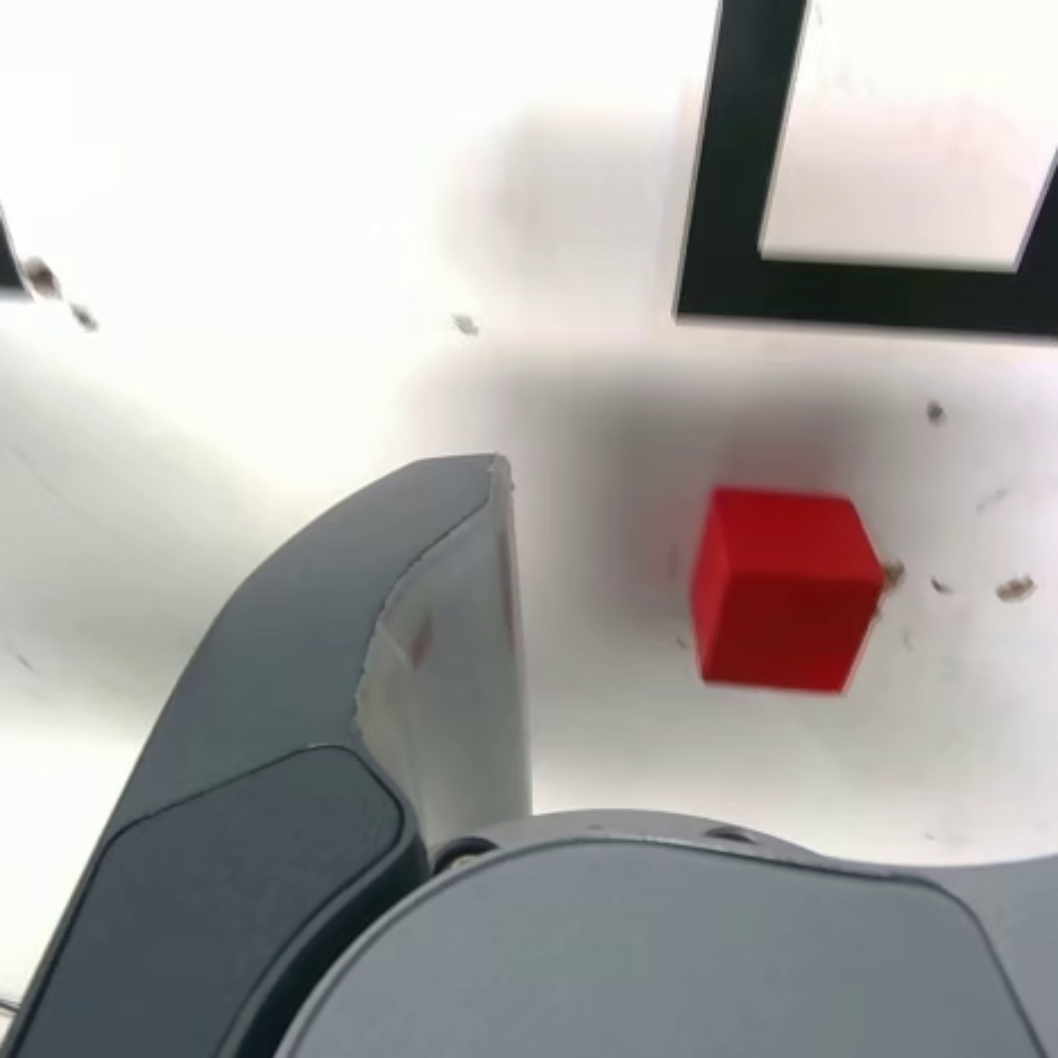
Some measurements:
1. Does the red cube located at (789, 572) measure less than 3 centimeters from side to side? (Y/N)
N
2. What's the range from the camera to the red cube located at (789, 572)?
That's 8.7 inches.
